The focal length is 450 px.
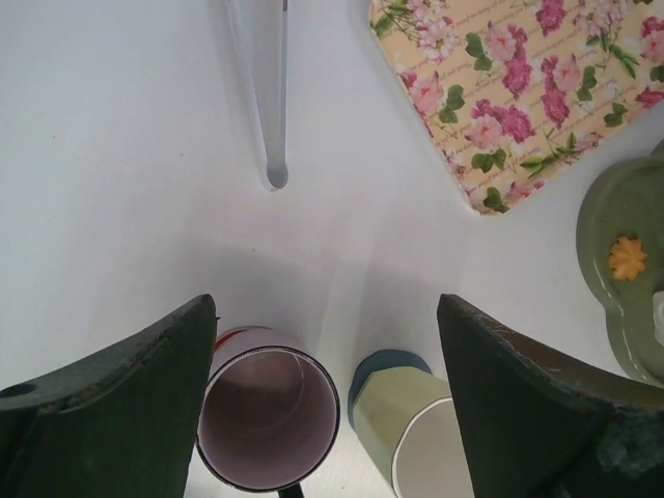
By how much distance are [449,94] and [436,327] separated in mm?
205

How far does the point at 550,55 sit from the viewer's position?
1.370 feet

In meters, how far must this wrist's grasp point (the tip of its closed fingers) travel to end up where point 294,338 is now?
0.221

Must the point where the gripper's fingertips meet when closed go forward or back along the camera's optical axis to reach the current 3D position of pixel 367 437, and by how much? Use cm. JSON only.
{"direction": "forward", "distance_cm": 17.2}

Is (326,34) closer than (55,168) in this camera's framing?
No

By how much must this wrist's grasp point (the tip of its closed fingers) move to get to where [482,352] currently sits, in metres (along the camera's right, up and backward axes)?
(0.038, -0.007, 0.043)

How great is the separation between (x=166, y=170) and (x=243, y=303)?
0.384 feet

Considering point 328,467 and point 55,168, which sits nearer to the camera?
point 55,168

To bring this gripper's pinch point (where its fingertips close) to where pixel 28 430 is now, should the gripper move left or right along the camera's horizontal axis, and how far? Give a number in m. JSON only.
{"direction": "left", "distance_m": 0.038}

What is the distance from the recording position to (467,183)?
1.302 ft

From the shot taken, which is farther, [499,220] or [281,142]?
[499,220]

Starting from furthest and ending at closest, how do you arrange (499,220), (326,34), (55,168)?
(499,220)
(326,34)
(55,168)

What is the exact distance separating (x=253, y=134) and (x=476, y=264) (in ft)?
0.740

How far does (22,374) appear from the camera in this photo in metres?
0.313

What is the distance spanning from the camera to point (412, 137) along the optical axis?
0.387 m

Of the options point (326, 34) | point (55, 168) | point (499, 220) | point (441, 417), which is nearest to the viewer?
point (441, 417)

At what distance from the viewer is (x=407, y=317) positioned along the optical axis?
1.269ft

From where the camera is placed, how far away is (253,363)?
34.4 centimetres

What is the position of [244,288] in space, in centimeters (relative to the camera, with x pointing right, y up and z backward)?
(-6.9, -3.2, -35.1)

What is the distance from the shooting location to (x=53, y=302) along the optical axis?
1.043 feet

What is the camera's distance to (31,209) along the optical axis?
0.314 metres

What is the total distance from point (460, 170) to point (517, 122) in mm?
75

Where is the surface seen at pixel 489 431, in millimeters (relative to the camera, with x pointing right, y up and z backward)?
(37, -42, -103)

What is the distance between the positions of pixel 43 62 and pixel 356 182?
24.6 cm

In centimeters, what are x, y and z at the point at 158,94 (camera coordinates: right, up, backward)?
(-13.1, 11.6, -33.5)

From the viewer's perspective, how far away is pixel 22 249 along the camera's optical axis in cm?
31.3
